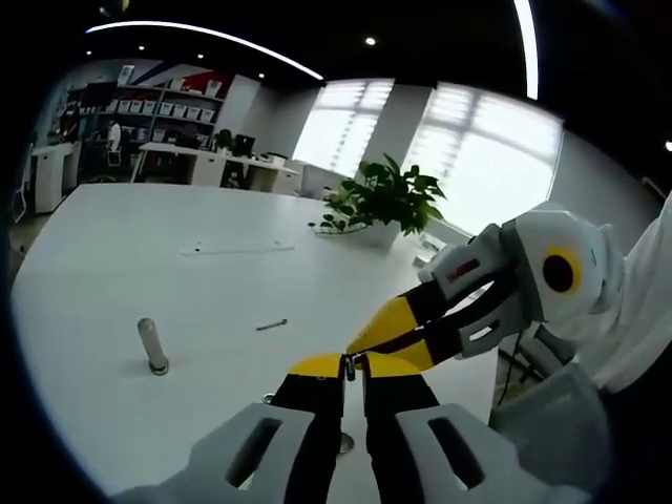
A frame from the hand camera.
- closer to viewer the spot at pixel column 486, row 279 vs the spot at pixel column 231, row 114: spot at pixel column 486, row 279
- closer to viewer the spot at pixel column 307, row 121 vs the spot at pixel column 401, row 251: spot at pixel column 401, row 251
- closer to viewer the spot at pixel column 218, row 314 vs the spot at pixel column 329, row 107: spot at pixel column 218, row 314
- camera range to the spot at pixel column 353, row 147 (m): 3.2
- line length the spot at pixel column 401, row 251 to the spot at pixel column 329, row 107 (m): 3.8
